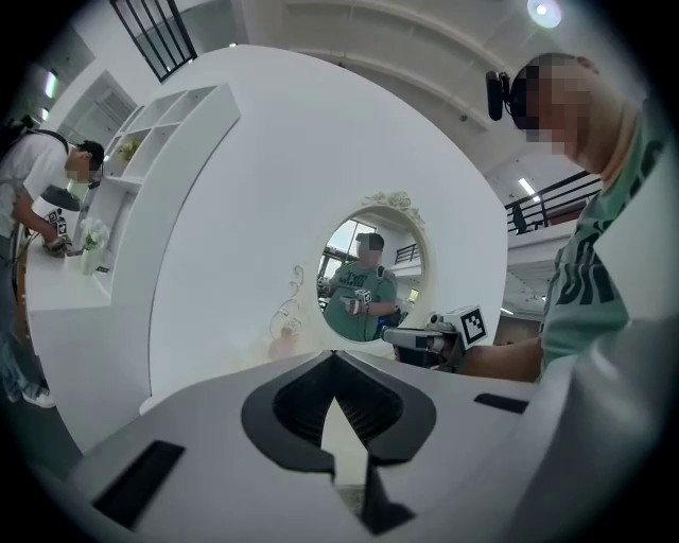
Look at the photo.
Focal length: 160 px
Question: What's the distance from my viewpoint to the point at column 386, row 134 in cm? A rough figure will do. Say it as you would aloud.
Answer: Seventy centimetres.

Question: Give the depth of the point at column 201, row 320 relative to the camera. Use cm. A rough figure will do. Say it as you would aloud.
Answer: Fifty-five centimetres.

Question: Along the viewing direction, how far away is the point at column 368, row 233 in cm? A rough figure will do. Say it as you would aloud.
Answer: Sixty-five centimetres.

